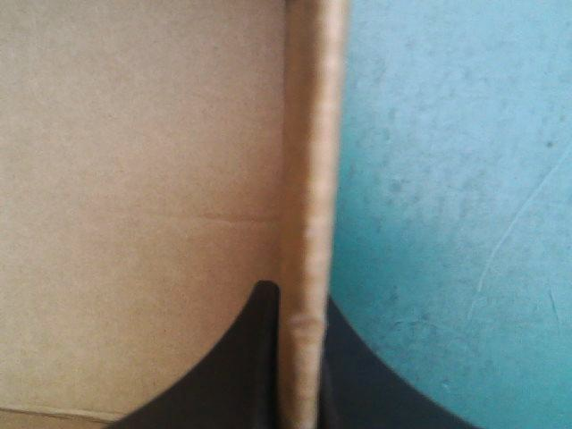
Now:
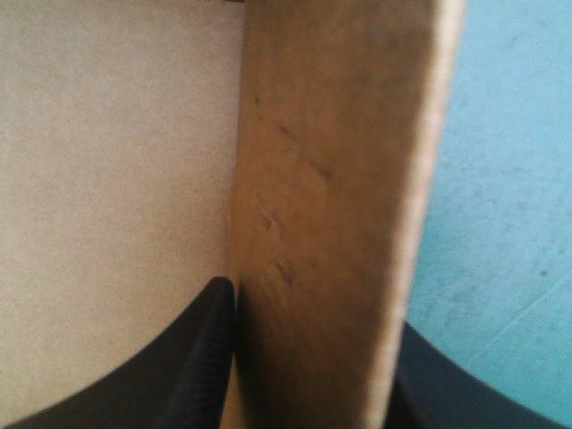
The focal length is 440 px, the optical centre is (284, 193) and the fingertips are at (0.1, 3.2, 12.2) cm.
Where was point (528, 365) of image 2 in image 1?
[554, 244]
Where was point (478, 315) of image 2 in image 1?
[492, 200]
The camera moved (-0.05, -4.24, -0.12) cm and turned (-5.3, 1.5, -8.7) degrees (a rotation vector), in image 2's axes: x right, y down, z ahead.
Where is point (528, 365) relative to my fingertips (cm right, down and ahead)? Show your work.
In image 1: (554, 244)
Lens distortion: small
With the camera's turn undone = (554, 244) rotated by (5.3, -1.5, 8.7) degrees = (528, 241)
Parallax in y = 241 - 365 = -124 px
Pixels from centre = 241 - 193 = 48 px
Depth = (focal length * move down - pixels from centre * move ahead) / parallax = (440 * (-4.24) - 48 * (-0.12)) / (-124) = (-1865.6 - (-5.76)) / (-124) = -1859.84 / (-124) = 15.0 cm
Right of the camera = (x - centre x) * depth / focal length = (528 - 284) * 15.0 / 440 = 8.3 cm
Down from the camera = (y - centre y) * depth / focal length = (365 - 193) * 15.0 / 440 = 5.9 cm
From the fingertips = (right, down, depth) - fingertips = (8.3, 5.9, 15.0) - (0.1, 3.2, 12.2) = (8.2, 2.7, 2.8) cm
If I closed now, would that point be between the fingertips? no
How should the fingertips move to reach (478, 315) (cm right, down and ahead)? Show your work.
In image 1: (492, 200)
Lens distortion: small
With the camera's turn undone = (492, 200) rotated by (5.3, -1.5, 8.7) degrees = (478, 190)
Parallax in y = 190 - 315 = -125 px
Pixels from centre = 190 - 193 = -3 px
Depth = (focal length * move down - pixels from centre * move ahead) / parallax = (440 * (-4.24) - (-3) * (-0.12)) / (-125) = (-1865.6 - 0.36) / (-125) = -1865.96 / (-125) = 14.9 cm
Right of the camera = (x - centre x) * depth / focal length = (478 - 284) * 14.9 / 440 = 6.6 cm
Down from the camera = (y - centre y) * depth / focal length = (315 - 193) * 14.9 / 440 = 4.1 cm
From the fingertips = (right, down, depth) - fingertips = (6.6, 4.1, 14.9) - (0.1, 3.2, 12.2) = (6.5, 0.9, 2.7) cm
If I closed now, would that point be between the fingertips? no
